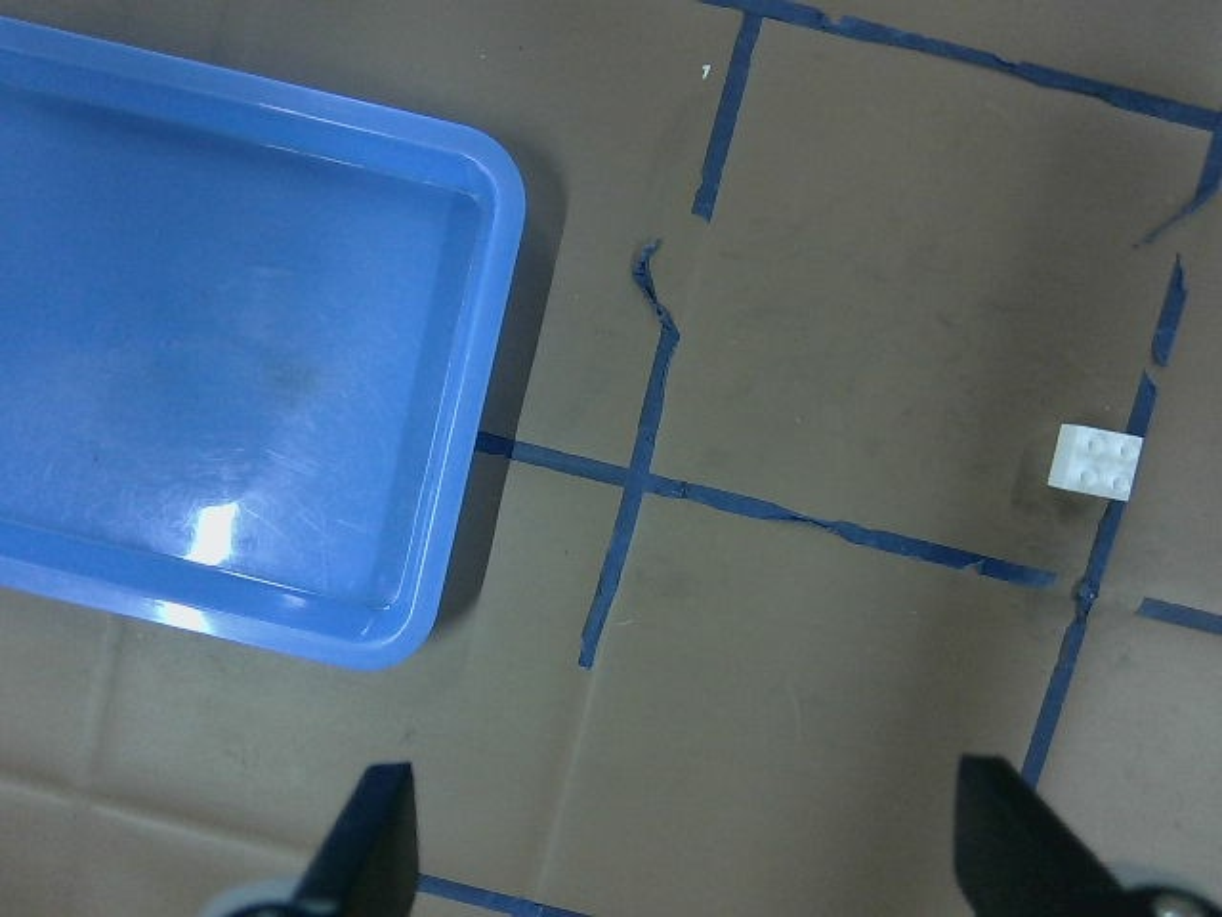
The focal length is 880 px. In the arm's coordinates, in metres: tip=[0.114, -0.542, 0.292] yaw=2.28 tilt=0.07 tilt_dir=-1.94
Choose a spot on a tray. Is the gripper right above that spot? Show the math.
Tray: pixel (256, 268)
Spot straight below the gripper: (659, 553)
Offset right in the image ≈ -0.202 m
Offset up in the image ≈ 0.147 m
Image right, in the arm's axes = (cos(yaw), sin(yaw)) = (cos(2.28), sin(2.28)) = (-0.651, 0.759)
Image up, in the arm's axes = (-sin(yaw), cos(yaw)) = (-0.759, -0.651)
Move = offset right * image right + offset up * image up = -0.202 * (-0.651, 0.759) + 0.147 * (-0.759, -0.651) = (0.020, -0.249) m
Target = tip + move = (0.114, -0.542) + (0.020, -0.249) = (0.134, -0.791) m
Distance to move = sqrt(0.020^2 + (-0.249)^2) = 0.250 m
Lined up (within 0.02 m)? 0.250 >= 0.02, so no
